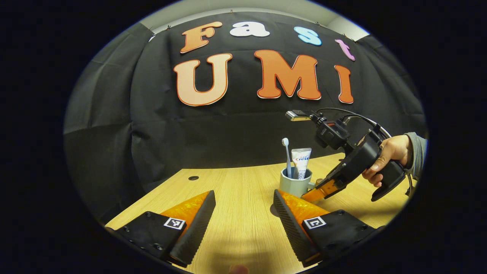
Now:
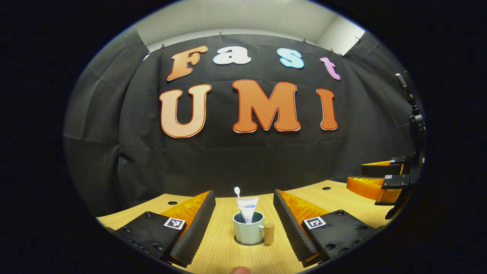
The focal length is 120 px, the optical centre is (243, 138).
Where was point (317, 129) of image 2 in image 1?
[335, 100]
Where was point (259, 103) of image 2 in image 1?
[282, 71]
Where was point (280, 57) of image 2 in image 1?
[298, 34]
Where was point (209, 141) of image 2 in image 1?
[233, 108]
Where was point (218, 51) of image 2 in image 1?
[233, 25]
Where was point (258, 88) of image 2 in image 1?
[280, 57]
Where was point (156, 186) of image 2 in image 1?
[174, 162]
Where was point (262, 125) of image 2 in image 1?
[286, 91]
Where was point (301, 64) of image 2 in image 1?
[319, 42]
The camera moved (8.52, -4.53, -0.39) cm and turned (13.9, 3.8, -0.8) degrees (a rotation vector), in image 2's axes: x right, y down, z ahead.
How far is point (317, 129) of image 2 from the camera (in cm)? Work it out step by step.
Same point in image 1: (335, 100)
Lens distortion: too large to triangulate
Depth ≈ 64.3 cm
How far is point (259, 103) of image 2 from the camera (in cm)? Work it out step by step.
Same point in image 1: (282, 71)
Lens distortion: too large to triangulate
Depth ≈ 61.2 cm
